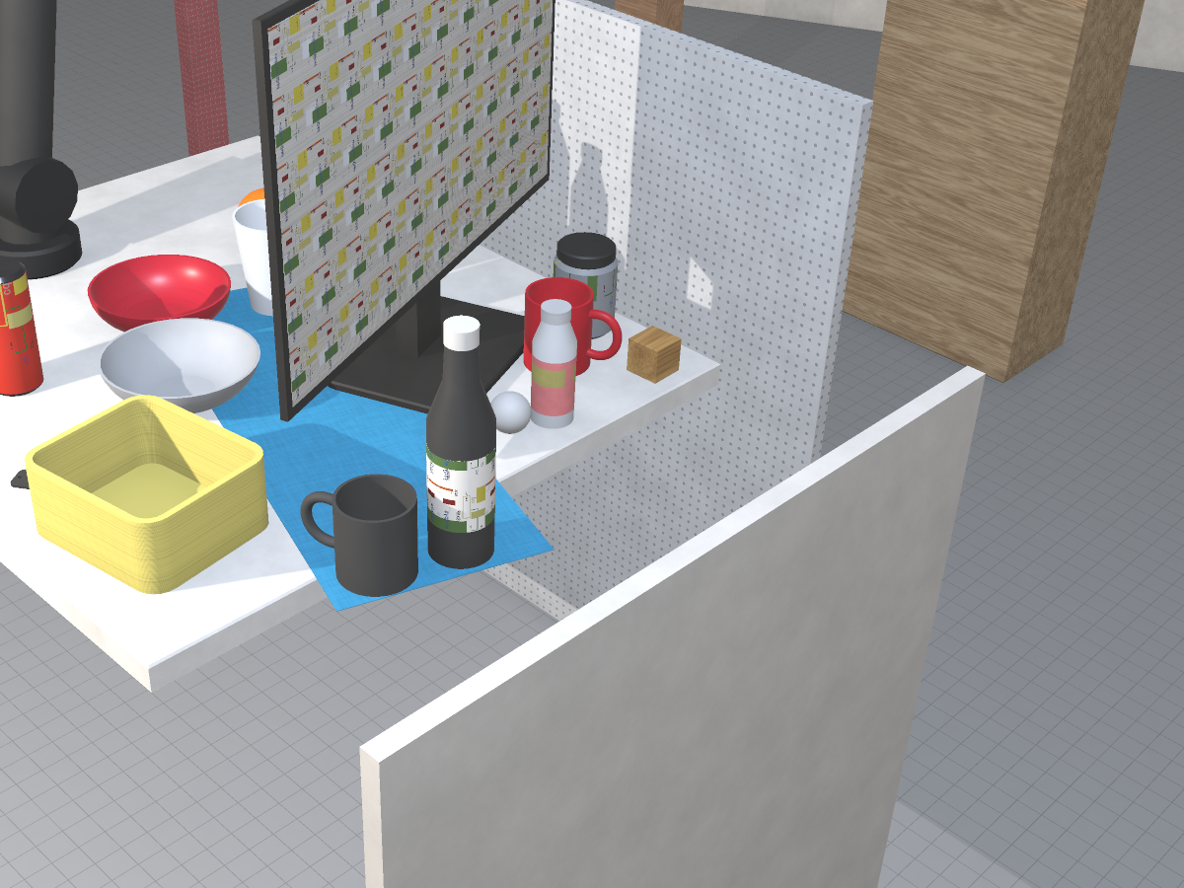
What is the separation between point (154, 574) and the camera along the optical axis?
1363 millimetres

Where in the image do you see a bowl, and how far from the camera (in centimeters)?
(181,362), 167.6 centimeters

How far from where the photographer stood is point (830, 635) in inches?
59.27

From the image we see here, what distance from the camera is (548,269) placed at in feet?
7.175

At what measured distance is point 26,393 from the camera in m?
1.625

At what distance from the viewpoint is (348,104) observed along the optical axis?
4.617ft

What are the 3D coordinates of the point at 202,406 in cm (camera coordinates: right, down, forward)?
(-38.2, -3.7, 157.4)

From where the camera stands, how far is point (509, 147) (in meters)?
1.775

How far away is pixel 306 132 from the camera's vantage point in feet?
4.431

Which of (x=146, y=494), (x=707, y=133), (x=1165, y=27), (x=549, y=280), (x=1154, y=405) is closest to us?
(x=146, y=494)

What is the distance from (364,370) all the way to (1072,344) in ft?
6.656

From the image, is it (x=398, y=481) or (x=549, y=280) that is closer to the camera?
(x=398, y=481)

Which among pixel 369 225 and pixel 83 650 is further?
pixel 83 650

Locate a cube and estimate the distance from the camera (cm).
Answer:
(653, 354), 168.8 cm

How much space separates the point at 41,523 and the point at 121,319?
329mm

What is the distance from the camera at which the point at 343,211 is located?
144.7 cm

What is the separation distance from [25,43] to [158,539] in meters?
0.685

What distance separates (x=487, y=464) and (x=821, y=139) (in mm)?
638

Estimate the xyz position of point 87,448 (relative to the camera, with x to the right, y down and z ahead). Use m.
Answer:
(-0.460, 0.004, 1.463)
